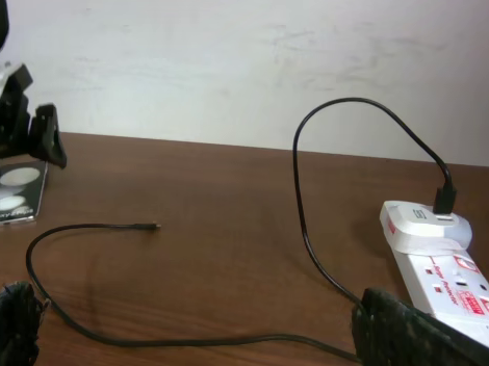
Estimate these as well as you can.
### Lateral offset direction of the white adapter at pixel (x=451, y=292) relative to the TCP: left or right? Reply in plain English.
My answer: right.

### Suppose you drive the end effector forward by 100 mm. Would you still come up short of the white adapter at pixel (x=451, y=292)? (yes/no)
yes

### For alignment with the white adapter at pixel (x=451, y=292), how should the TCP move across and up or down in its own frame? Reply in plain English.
It's 215 mm to the right and 139 mm down.

